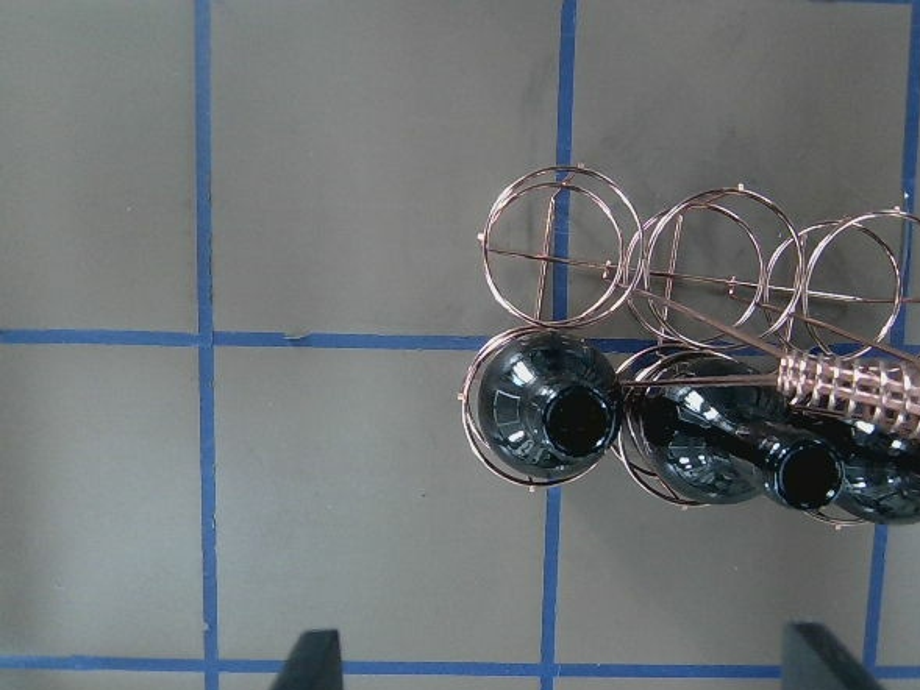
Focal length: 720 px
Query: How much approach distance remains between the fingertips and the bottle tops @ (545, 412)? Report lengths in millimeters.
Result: The bottle tops @ (545, 412): 95 millimeters.
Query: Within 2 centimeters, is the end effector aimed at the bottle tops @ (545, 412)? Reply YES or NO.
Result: NO.
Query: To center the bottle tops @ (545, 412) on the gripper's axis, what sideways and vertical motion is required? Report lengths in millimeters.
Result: It's 2 millimeters right and 37 millimeters up in the gripper's frame.
